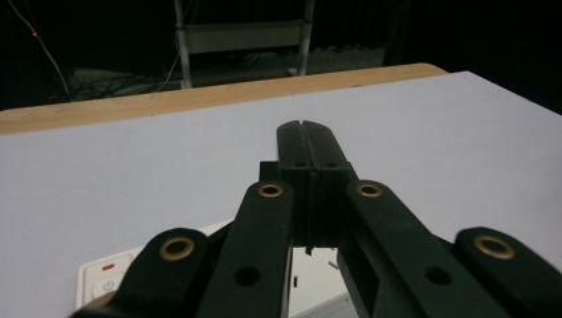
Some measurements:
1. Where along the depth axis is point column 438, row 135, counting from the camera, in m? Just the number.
0.397
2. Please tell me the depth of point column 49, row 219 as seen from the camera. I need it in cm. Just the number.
23.7
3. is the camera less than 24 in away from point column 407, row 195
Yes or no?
Yes.
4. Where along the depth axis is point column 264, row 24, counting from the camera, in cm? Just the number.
168.3
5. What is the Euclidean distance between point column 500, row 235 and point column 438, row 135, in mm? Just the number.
379
